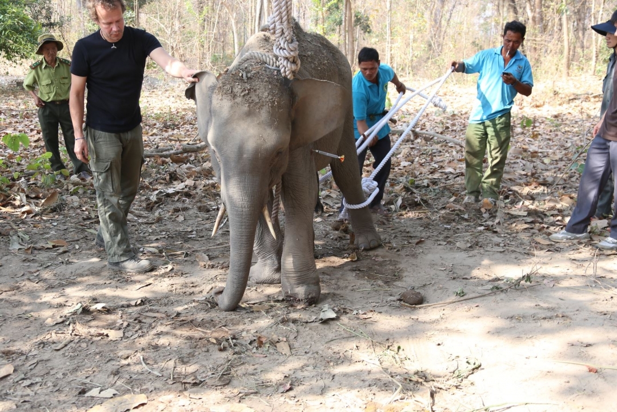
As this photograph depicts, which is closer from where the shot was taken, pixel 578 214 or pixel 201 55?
pixel 578 214

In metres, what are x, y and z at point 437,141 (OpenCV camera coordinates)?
(2.58, -1.30, 10.61)

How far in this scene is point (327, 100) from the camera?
13.5ft

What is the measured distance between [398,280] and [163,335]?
7.29 feet

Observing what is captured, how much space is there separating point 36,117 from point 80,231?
8.06m

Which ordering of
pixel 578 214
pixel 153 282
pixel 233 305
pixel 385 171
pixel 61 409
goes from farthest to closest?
pixel 385 171, pixel 578 214, pixel 153 282, pixel 233 305, pixel 61 409

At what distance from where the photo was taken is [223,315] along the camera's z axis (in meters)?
4.15

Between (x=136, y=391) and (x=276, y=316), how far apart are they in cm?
128

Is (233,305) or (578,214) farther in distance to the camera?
(578,214)

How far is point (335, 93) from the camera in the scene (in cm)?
412

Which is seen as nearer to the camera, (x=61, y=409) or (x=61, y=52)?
(x=61, y=409)

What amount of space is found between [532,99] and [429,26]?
13.8 meters

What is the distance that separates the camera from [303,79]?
400 cm

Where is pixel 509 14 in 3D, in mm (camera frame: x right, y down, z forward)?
(7623, -7276, 20094)

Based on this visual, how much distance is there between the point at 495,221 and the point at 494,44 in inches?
760

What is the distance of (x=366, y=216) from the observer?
594 centimetres

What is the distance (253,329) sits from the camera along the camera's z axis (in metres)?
3.93

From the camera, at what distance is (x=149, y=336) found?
3848 mm

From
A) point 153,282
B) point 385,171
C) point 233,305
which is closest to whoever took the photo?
point 233,305

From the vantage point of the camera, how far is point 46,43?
8.65 m

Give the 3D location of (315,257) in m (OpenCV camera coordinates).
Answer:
(0.08, 0.54, 5.60)

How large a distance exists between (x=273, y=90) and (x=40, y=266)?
306 cm

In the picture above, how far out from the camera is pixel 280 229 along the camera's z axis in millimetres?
5375
